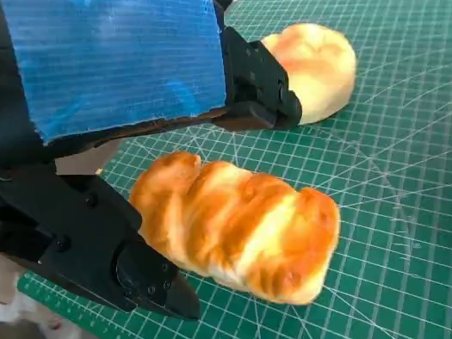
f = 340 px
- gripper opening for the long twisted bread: 5.7 cm
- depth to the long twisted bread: 15.2 cm
